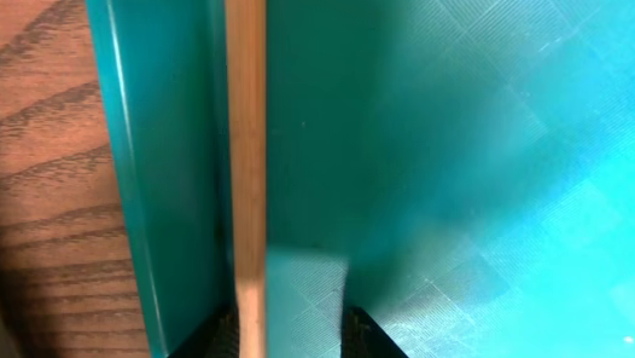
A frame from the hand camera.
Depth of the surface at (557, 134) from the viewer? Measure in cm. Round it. 8 cm, roughly.
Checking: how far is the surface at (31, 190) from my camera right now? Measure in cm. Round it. Maybe 9 cm.
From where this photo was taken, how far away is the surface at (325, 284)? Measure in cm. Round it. 9 cm, roughly.
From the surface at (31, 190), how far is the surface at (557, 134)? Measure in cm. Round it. Around 12 cm, point to point.
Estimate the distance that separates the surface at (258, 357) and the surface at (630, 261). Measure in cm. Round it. Somewhere around 9 cm.
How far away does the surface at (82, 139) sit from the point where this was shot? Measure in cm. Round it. I'd say 9 cm.
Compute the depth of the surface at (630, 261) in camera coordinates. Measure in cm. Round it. It's roughly 9 cm from the lens.
